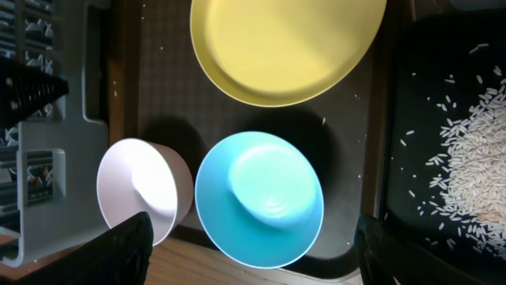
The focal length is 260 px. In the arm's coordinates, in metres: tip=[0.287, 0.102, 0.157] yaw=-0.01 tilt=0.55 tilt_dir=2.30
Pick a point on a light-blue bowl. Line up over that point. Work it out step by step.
Light-blue bowl: at (258, 197)
Going straight down, the gripper lands at: (315, 174)
Error right in the picture: about -0.059 m
Error up in the picture: about -0.029 m
Picture right, in the arm's axes = (cos(yaw), sin(yaw)) = (cos(-0.01), sin(-0.01)) = (1.000, -0.010)
Picture up, in the arm's axes = (-sin(yaw), cos(yaw)) = (0.010, 1.000)
Move = error right * picture right + error up * picture up = -0.059 * (1.000, -0.010) + (-0.029) * (0.010, 1.000) = (-0.059, -0.028) m
Target = tip + move = (0.287, 0.102) + (-0.059, -0.028) = (0.228, 0.074) m
Distance to move = sqrt((-0.059)^2 + (-0.028)^2) = 0.065 m
Lined up already (within 0.02 m)? 0.065 >= 0.02, so no
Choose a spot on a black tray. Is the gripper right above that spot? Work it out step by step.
Black tray: at (441, 38)
Going straight down, the gripper lands at: (315, 174)
Error right in the picture: about 0.098 m
Error up in the picture: about 0.116 m
Picture right, in the arm's axes = (cos(yaw), sin(yaw)) = (cos(-0.01), sin(-0.01)) = (1.000, -0.010)
Picture up, in the arm's axes = (-sin(yaw), cos(yaw)) = (0.010, 1.000)
Move = error right * picture right + error up * picture up = 0.098 * (1.000, -0.010) + 0.116 * (0.010, 1.000) = (0.099, 0.115) m
Target = tip + move = (0.287, 0.102) + (0.099, 0.115) = (0.386, 0.217) m
Distance to move = sqrt(0.099^2 + 0.115^2) = 0.152 m
Lined up (within 0.02 m)? 0.152 >= 0.02, so no
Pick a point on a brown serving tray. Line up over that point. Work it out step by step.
Brown serving tray: at (169, 109)
Going straight down, the gripper lands at: (315, 174)
Error right in the picture: about -0.176 m
Error up in the picture: about 0.066 m
Picture right, in the arm's axes = (cos(yaw), sin(yaw)) = (cos(-0.01), sin(-0.01)) = (1.000, -0.010)
Picture up, in the arm's axes = (-sin(yaw), cos(yaw)) = (0.010, 1.000)
Move = error right * picture right + error up * picture up = -0.176 * (1.000, -0.010) + 0.066 * (0.010, 1.000) = (-0.175, 0.068) m
Target = tip + move = (0.287, 0.102) + (-0.175, 0.068) = (0.112, 0.170) m
Distance to move = sqrt((-0.175)^2 + 0.068^2) = 0.188 m
Lined up already (within 0.02 m)? 0.188 >= 0.02, so no
